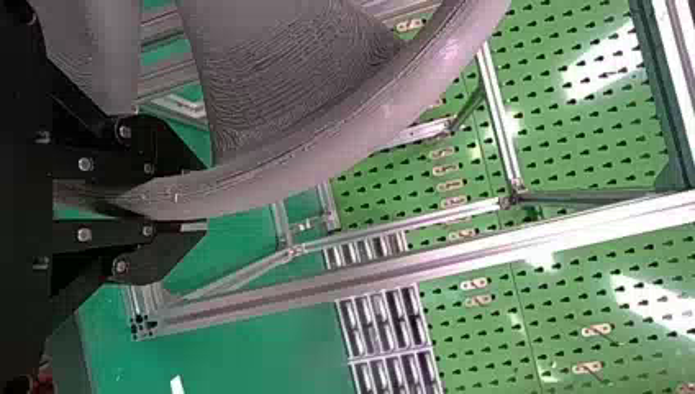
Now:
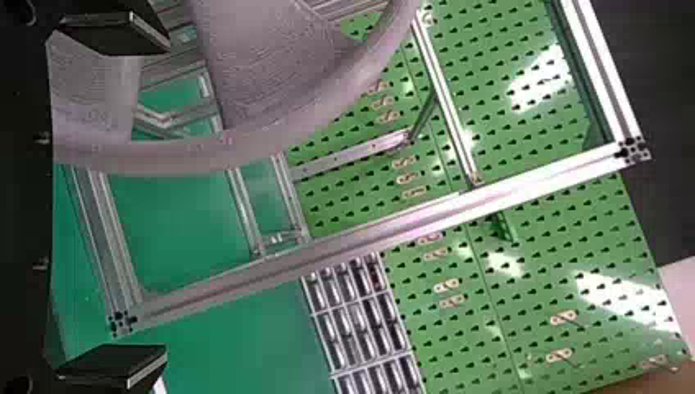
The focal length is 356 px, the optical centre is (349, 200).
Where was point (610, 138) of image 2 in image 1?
[692, 183]
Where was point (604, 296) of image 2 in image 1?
[645, 313]
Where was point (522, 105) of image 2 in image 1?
[578, 100]
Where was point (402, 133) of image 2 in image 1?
[443, 122]
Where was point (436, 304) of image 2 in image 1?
[461, 301]
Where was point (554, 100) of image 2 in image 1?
[617, 96]
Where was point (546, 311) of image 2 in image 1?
[578, 321]
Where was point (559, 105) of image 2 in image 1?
[622, 102]
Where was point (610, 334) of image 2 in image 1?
[647, 353]
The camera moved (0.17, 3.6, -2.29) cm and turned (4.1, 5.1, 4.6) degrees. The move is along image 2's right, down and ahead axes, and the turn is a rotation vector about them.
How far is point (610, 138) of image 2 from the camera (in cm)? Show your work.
Match in image 1: (692, 183)
Lens distortion: small
Corrected for the turn = (692, 183) rotated by (-4.1, -5.1, -4.6) degrees = (633, 185)
Shift in y = 185 - 138 = 47 px
Pixels from centre = 185 - 200 = -15 px
Depth = (focal length × move down - pixels from centre × move ahead) / shift = (356 × 3.6 - (-15) × (-2.29)) / 47 = (1281.6 - 34.35) / 47 = 1247.25 / 47 = 26.5 cm
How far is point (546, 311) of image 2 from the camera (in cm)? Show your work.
Match in image 1: (578, 321)
Lens distortion: small
Corrected for the turn = (578, 321) rotated by (-4.1, -5.1, -4.6) degrees = (550, 326)
Shift in y = 326 - 311 = 15 px
Pixels from centre = 326 - 200 = 126 px
Depth = (focal length × move down - pixels from centre × move ahead) / shift = (356 × 3.6 - 126 × (-2.29)) / 15 = (1281.6 - (-288.54)) / 15 = 1570.14 / 15 = 104.7 cm
